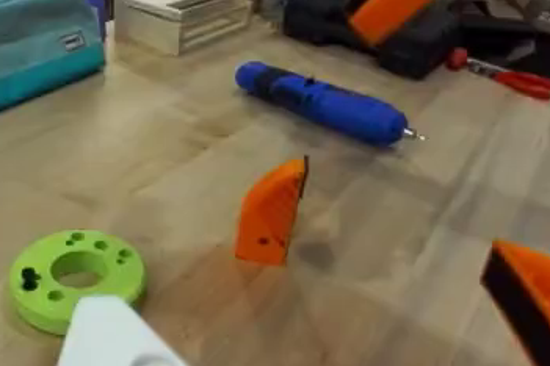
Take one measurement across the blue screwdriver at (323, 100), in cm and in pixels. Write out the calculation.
Real size ≈ 4.7 cm
Endpoints: (316, 123), (329, 83)
Apparent size = √((329 - 316)² + (123 - 83)²) = 42 px
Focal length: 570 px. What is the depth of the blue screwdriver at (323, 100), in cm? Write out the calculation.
Depth = focal length · real size / apparent size = 570 · 4.7 / 42 = 63.8 cm
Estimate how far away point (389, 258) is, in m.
0.472
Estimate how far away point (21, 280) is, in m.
0.369
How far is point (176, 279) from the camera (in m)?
0.420
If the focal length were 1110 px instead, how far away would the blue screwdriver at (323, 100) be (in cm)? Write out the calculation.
Depth = focal length · real size / apparent size = 1110 · 4.7 / 42 = 124.2 cm
